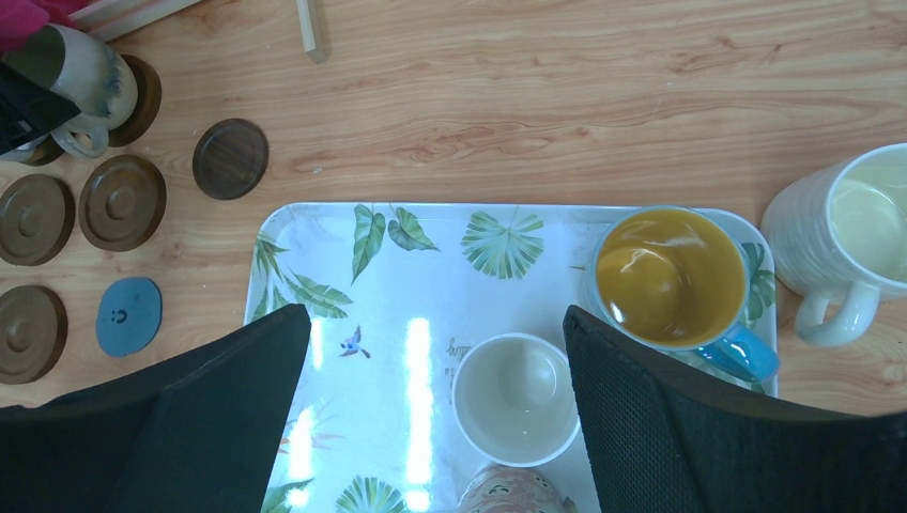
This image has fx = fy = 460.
Which direction, right or left, is a sideways-moving arm going if it passes over the blue mug at <669, 277> before the white ribbed mug at <855, 195>?
(1) left
(2) right

2

Which side of the image centre has room free of the white ribbed mug at <855, 195>, left or right?
(1) right
(2) left

2

Suppose the robot wants the blue mug at <669, 277> dead centre in its view. Should it rotate the camera left or right?
(1) left
(2) right

2

